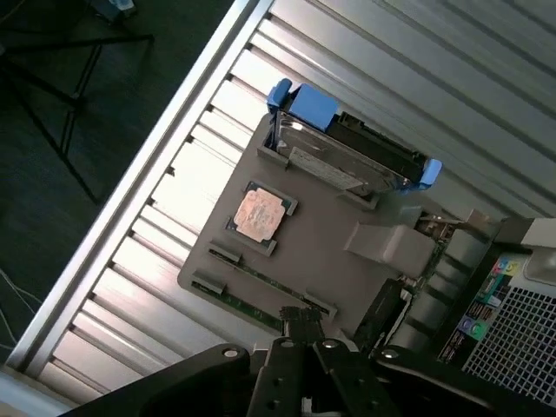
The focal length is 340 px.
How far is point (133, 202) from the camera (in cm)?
36.7
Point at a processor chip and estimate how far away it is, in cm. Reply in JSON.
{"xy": [261, 210], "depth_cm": 34.7}
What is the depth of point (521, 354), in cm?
27.1
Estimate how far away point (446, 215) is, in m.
0.37
